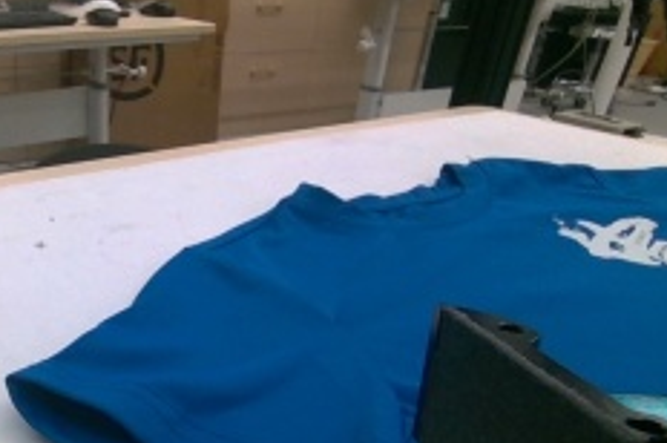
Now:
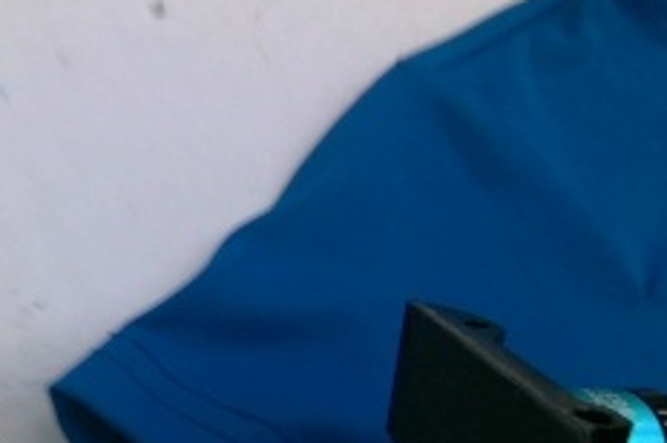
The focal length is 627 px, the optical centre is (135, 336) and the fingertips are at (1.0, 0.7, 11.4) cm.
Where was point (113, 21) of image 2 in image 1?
[13, 252]
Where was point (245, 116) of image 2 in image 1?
[102, 282]
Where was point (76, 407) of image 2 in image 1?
[32, 388]
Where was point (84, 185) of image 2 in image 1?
[9, 322]
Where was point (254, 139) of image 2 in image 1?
[109, 290]
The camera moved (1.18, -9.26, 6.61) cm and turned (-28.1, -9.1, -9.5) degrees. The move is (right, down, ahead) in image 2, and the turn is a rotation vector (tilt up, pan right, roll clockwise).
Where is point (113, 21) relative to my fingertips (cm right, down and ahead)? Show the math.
Match in image 1: (13, 252)
Lens distortion: small
Without the rotation = (13, 252) rotated by (28.1, 9.1, 9.5) degrees = (148, -125)
Shift in y = -125 - 21 = -146 px
Pixels from centre = -125 - 336 = -461 px
Depth = (focal length * move down - pixels from centre * move ahead) / shift = (627 * (-9.26) - (-461) * 6.61) / (-146) = (-5806.02 - (-3047.21)) / (-146) = -2758.81 / (-146) = 18.9 cm
Right of the camera = (x - centre x) * depth / focal length = (113 - 135) * 18.9 / 627 = -0.7 cm
Down from the camera = (y - centre y) * depth / focal length = (21 - 336) * 18.9 / 627 = -9.5 cm
From the fingertips = (right, down, depth) - fingertips = (-0.7, -9.5, 18.9) - (1.0, 0.7, 11.4) = (-1.7, -10.2, 7.5) cm
Would closing now pinch that exact spot? no
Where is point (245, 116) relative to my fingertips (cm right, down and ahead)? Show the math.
Match in image 1: (102, 282)
Lens distortion: small
Without the rotation = (102, 282) rotated by (28.1, 9.1, 9.5) degrees = (248, -69)
Shift in y = -69 - 116 = -185 px
Pixels from centre = -69 - 336 = -405 px
Depth = (focal length * move down - pixels from centre * move ahead) / shift = (627 * (-9.26) - (-405) * 6.61) / (-185) = (-5806.02 - (-2677.05)) / (-185) = -3128.97 / (-185) = 16.9 cm
Right of the camera = (x - centre x) * depth / focal length = (245 - 135) * 16.9 / 627 = 3.0 cm
Down from the camera = (y - centre y) * depth / focal length = (116 - 336) * 16.9 / 627 = -5.9 cm
From the fingertips = (right, down, depth) - fingertips = (3.0, -5.9, 16.9) - (1.0, 0.7, 11.4) = (2.0, -6.6, 5.5) cm
Would closing now pinch that exact spot? no
